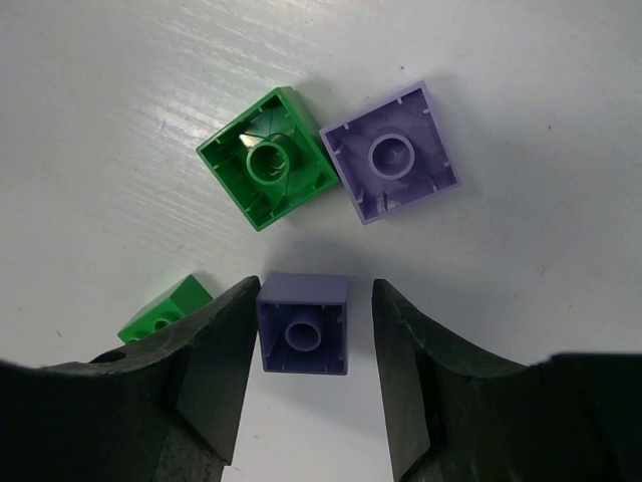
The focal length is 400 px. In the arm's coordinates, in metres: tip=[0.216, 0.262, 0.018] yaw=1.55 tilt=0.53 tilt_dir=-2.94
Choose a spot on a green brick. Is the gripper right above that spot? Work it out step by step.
Green brick: pixel (269, 158)
Spot straight below the gripper: (315, 288)
Error right in the image ≈ -0.013 m
Error up in the image ≈ 0.049 m
Image right, in the arm's axes = (cos(yaw), sin(yaw)) = (cos(1.55), sin(1.55)) = (0.021, 1.000)
Image up, in the arm's axes = (-sin(yaw), cos(yaw)) = (-1.000, 0.021)
Move = error right × image right + error up × image up = -0.013 × (0.021, 1.000) + 0.049 × (-1.000, 0.021) = (-0.049, -0.012) m
New position = tip + move = (0.216, 0.262) + (-0.049, -0.012) = (0.167, 0.250) m
Distance to move = √((-0.049)² + (-0.012)²) = 0.050 m
Lined up (within 0.02 m)? 0.050 ≥ 0.02, so no
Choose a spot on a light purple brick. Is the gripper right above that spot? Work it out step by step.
Light purple brick: pixel (304, 323)
Spot straight below the gripper: (315, 288)
Error right in the image ≈ -0.003 m
Error up in the image ≈ -0.012 m
Image right, in the arm's axes = (cos(yaw), sin(yaw)) = (cos(1.55), sin(1.55)) = (0.021, 1.000)
Image up, in the arm's axes = (-sin(yaw), cos(yaw)) = (-1.000, 0.021)
Move = error right × image right + error up × image up = -0.003 × (0.021, 1.000) + (-0.012) × (-1.000, 0.021) = (0.012, -0.003) m
New position = tip + move = (0.216, 0.262) + (0.012, -0.003) = (0.228, 0.259) m
Distance to move = √(0.012² + (-0.003)²) = 0.012 m
Lined up (within 0.02 m)? 0.012 < 0.02, so yes
